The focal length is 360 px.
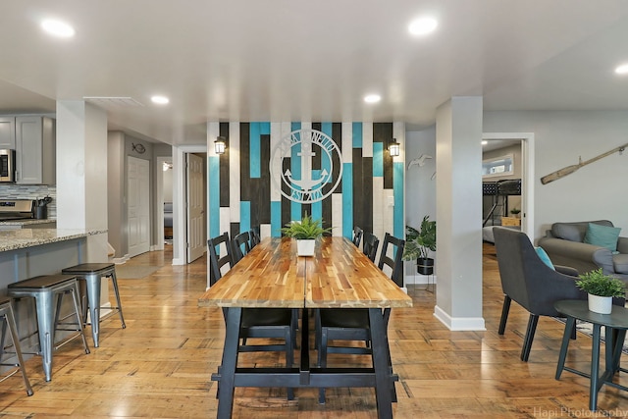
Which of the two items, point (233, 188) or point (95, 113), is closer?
point (95, 113)

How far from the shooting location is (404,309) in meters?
3.84

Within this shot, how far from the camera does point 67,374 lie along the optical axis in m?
2.41

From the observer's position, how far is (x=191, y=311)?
3758 millimetres

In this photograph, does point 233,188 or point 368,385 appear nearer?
point 368,385

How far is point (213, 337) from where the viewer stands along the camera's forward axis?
306 centimetres

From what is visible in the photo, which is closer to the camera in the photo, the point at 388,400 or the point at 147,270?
the point at 388,400

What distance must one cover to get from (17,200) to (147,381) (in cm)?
408

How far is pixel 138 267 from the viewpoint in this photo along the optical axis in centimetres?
603

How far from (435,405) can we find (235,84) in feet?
8.71

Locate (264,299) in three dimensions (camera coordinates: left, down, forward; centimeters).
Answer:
(21, 38, 150)

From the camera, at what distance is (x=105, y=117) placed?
3752 millimetres

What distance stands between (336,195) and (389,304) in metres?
3.00

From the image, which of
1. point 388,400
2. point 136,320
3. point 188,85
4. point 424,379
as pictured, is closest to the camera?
point 388,400

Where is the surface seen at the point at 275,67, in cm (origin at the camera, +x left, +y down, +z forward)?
(27, -100, 252)

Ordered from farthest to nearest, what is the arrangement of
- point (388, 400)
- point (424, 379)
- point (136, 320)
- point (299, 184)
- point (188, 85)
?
point (299, 184) > point (136, 320) > point (188, 85) > point (424, 379) > point (388, 400)

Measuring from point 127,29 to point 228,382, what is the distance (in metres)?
1.91

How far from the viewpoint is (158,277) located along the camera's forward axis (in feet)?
17.6

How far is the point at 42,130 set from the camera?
453 cm

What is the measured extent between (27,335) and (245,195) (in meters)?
2.43

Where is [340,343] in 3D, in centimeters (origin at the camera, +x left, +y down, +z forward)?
(-22, 109, 291)

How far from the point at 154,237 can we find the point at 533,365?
7.35 metres

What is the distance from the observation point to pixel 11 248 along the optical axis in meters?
2.20
